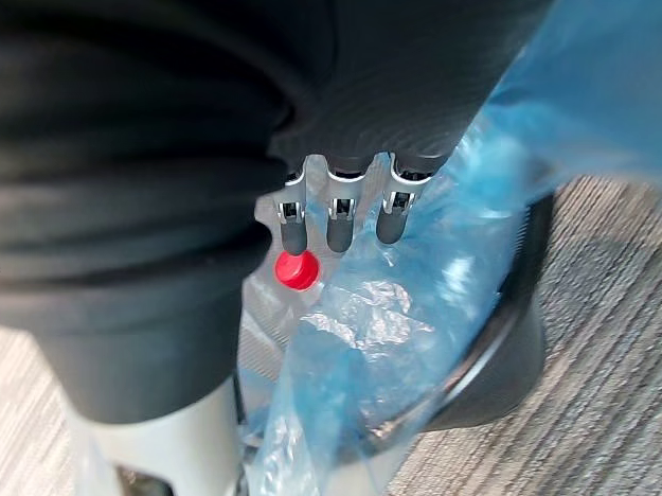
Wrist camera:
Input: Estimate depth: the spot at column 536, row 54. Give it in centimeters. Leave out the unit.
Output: 15.0
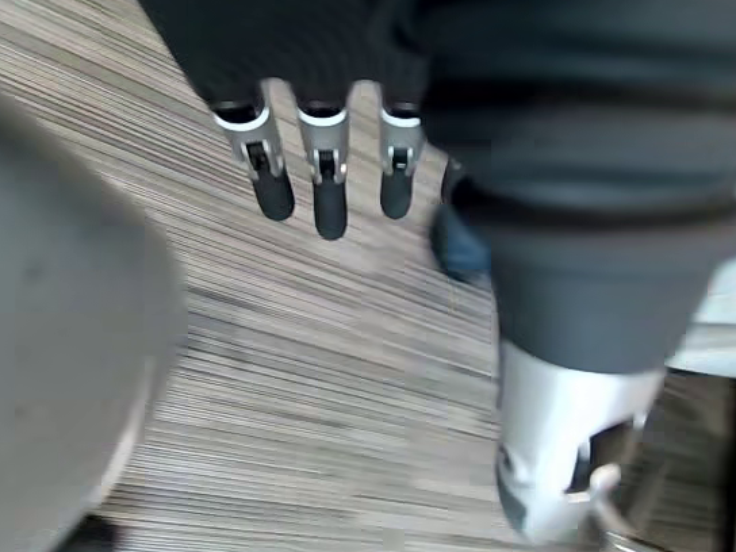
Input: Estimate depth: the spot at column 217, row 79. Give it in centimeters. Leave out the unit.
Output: 6.7
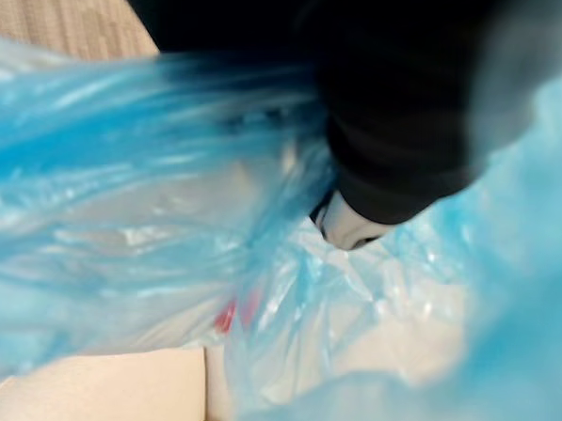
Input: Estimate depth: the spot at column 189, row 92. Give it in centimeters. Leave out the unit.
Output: 7.5
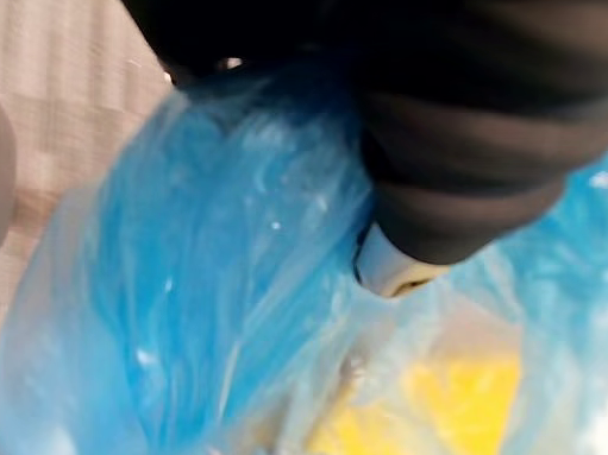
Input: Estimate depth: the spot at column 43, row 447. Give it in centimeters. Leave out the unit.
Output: 9.7
